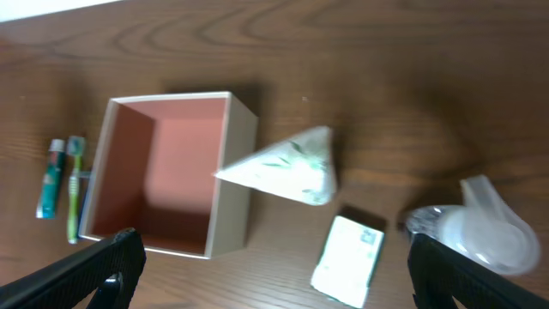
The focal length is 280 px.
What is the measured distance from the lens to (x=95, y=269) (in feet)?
0.24

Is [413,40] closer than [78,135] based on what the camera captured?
Yes

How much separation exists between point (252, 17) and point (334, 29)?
141 mm

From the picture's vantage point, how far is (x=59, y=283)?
6.3cm

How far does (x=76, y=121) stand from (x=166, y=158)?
0.24 meters

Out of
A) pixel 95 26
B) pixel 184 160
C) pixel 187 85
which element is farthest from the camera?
pixel 95 26

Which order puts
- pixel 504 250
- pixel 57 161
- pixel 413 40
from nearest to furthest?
pixel 504 250
pixel 413 40
pixel 57 161

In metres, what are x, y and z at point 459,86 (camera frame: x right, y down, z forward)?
(0.227, -0.081, 0.334)

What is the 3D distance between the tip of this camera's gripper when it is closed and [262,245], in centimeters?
28.7

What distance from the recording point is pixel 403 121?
13.62 inches

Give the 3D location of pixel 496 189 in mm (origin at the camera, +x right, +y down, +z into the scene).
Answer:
(244, 39, 300)

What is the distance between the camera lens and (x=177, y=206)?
423 mm

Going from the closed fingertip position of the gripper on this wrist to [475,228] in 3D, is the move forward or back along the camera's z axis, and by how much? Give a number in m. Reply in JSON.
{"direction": "forward", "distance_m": 0.069}

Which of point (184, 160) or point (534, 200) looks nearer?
point (534, 200)

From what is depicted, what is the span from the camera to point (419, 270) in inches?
3.45

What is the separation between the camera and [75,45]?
1.932 feet

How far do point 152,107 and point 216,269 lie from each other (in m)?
0.25

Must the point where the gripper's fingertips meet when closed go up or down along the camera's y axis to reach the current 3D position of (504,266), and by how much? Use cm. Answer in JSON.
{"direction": "down", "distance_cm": 2.9}

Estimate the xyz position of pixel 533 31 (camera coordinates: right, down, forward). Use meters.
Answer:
(0.305, -0.142, 0.322)

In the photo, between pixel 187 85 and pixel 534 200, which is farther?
pixel 187 85

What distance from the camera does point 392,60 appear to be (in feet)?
1.20

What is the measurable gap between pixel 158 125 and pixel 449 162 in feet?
1.40

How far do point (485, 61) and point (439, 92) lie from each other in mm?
62

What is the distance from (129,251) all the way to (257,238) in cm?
29.8

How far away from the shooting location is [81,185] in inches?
19.46

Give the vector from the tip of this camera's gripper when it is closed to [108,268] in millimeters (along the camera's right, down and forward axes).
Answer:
(-45, -3, -18)

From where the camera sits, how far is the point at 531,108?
30.6 centimetres
